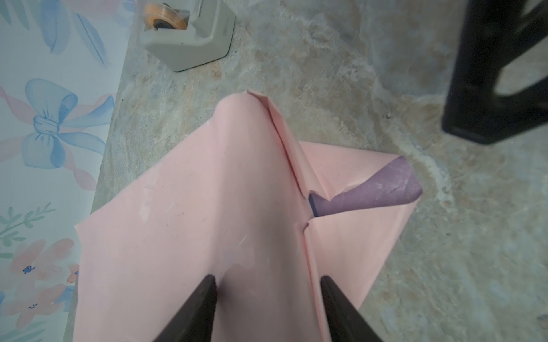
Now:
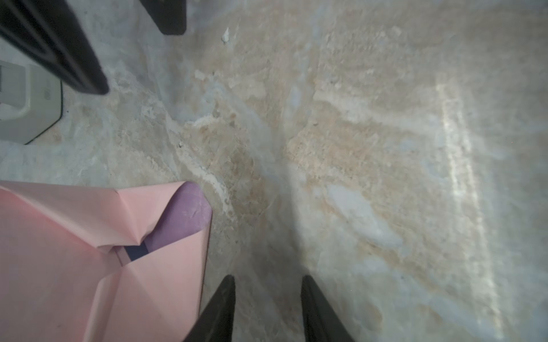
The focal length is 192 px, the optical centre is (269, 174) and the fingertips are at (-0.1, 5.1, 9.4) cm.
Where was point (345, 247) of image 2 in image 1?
out of view
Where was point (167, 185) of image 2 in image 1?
[367, 152]
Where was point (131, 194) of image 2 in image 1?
[312, 148]
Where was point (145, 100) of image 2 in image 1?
[347, 60]
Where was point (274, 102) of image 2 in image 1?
out of view
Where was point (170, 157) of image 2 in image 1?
[369, 125]
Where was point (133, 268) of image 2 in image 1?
[317, 223]
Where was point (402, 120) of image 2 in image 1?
out of view
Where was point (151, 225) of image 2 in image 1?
[350, 187]
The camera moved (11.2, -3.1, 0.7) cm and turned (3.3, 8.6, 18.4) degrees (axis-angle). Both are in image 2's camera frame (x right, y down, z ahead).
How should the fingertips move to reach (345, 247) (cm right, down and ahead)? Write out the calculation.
Same point in image 1: out of view, so can't triangulate
Depth by eye ≈ 9.2 cm
Right of the camera ≈ 3.6 cm
Down from the camera ≈ 3.3 cm
From the fingertips = (right, down, depth) - fingertips = (3.6, 3.3, 9.2) - (-0.1, 5.1, 9.4) = (3.7, -1.8, -0.2) cm
If I closed now, would that point be between the fingertips? maybe
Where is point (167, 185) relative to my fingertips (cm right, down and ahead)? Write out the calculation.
Same point in image 1: (367, 152)
Lens distortion: small
Corrected for the turn = (367, 152) rotated by (-3.3, -8.6, -18.4) degrees = (324, 141)
Parallax in x = 324 - 167 = 157 px
Pixels from centre = 324 - 269 = 55 px
Depth = (focal length · move right - pixels from centre · move ahead) / parallax = (192 · 11.2 - 55 · 0.7) / 157 = (2150.4 - 38.5) / 157 = 2111.9 / 157 = 13.5 cm
Right of the camera = (x - centre x) · depth / focal length = (167 - 269) · 13.5 / 192 = -7.2 cm
Down from the camera = (y - centre y) · depth / focal length = (185 - 174) · 13.5 / 192 = 0.8 cm
From the fingertips = (right, down, depth) - fingertips = (-7.2, 0.8, 13.5) - (-0.1, 5.1, 9.4) = (-7.1, -4.3, 4.1) cm
If I closed now, would that point be between the fingertips? no
